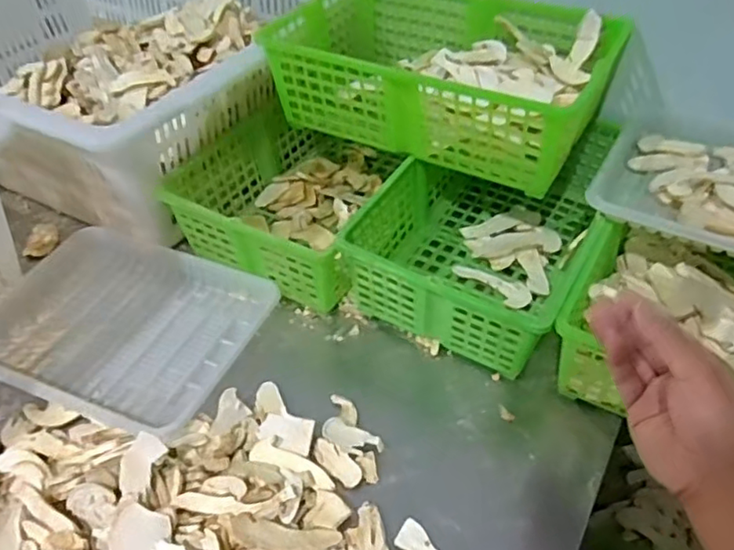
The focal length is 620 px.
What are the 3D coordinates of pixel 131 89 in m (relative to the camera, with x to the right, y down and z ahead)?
(-0.260, -0.204, 0.711)

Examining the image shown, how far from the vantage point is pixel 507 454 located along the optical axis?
0.532 metres

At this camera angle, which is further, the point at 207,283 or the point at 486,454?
the point at 207,283

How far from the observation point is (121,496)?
476 millimetres

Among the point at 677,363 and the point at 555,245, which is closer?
the point at 677,363

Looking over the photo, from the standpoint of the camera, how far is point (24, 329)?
2.175 ft

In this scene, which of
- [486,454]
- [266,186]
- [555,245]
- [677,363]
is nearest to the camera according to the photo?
[677,363]

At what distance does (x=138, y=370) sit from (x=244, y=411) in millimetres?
129

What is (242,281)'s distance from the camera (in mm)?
679

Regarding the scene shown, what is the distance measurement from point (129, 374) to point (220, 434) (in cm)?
13.8

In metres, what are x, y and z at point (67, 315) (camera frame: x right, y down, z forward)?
(-0.320, 0.044, 0.675)

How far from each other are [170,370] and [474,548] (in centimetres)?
33.4

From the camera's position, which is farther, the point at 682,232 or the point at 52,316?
the point at 52,316

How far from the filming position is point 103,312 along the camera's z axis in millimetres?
671

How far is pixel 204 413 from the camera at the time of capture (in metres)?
0.566

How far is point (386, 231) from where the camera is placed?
65.9 cm

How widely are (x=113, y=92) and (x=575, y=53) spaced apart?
51.0cm

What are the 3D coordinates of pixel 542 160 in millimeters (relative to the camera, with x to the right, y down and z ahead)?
(166, -108, 580)

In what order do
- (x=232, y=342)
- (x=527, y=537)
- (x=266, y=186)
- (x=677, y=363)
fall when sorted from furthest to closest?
(x=266, y=186) → (x=232, y=342) → (x=527, y=537) → (x=677, y=363)

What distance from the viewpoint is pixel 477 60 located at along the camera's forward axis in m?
0.699

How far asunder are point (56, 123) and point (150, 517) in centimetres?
36.7

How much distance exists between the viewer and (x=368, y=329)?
0.657m

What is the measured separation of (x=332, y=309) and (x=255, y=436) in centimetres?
17.0
